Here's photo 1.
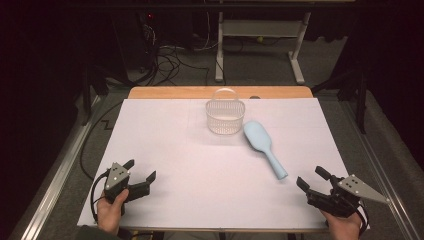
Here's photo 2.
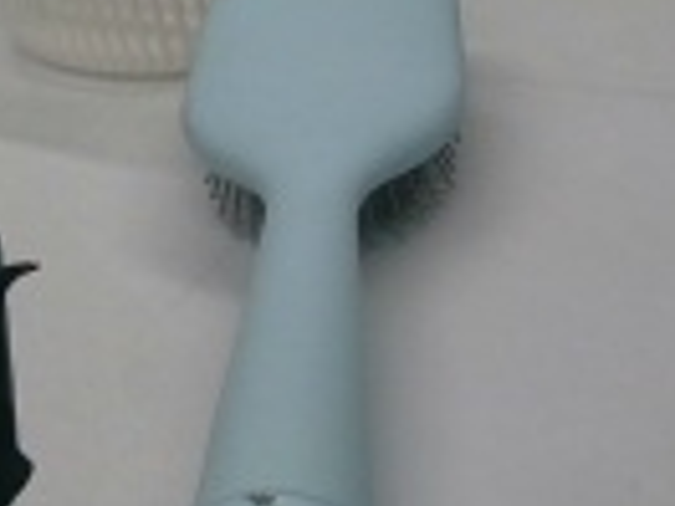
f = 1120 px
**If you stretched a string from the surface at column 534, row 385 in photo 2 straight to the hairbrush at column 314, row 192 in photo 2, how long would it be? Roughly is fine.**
~6 centimetres

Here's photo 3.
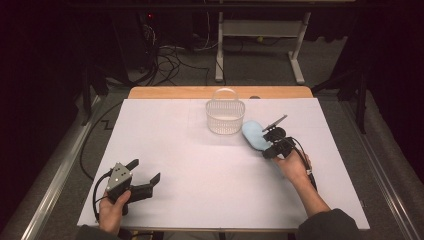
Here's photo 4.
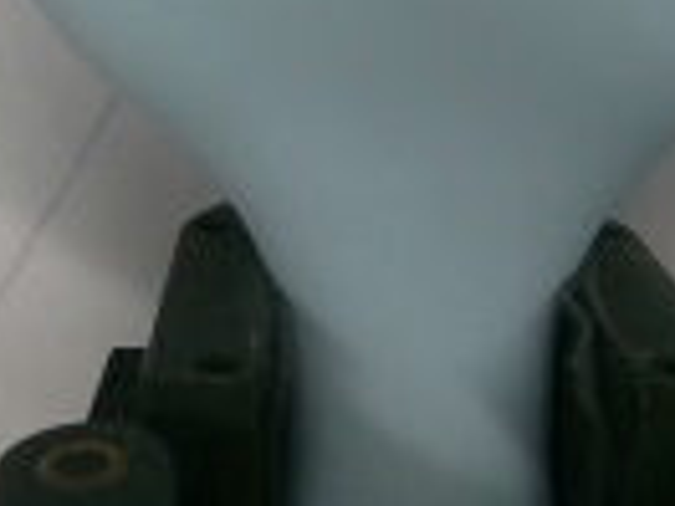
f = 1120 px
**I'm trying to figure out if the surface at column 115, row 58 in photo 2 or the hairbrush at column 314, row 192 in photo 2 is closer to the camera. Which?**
the hairbrush at column 314, row 192 in photo 2

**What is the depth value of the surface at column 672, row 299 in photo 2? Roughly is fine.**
~25 centimetres

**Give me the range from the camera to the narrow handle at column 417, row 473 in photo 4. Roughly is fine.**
~8 centimetres

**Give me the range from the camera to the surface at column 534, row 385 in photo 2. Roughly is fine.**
~23 centimetres

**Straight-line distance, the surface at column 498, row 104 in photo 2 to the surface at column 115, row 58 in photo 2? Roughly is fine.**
~13 centimetres

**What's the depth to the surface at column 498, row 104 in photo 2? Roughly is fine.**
~33 centimetres

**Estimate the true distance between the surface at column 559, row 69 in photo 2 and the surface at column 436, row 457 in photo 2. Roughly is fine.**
~17 centimetres

